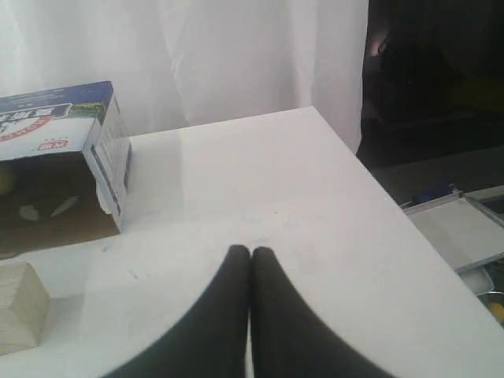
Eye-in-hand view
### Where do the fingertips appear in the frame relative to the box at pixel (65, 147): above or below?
In the frame, the fingertips are below the box at pixel (65, 147).

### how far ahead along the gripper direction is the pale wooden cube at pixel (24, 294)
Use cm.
Around 21.7 centimeters to go.

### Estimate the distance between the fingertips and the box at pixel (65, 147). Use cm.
I estimate 39.6 centimeters.

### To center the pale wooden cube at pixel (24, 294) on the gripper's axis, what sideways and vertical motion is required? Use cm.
Go 21.8 centimeters left and 17.3 centimeters down.

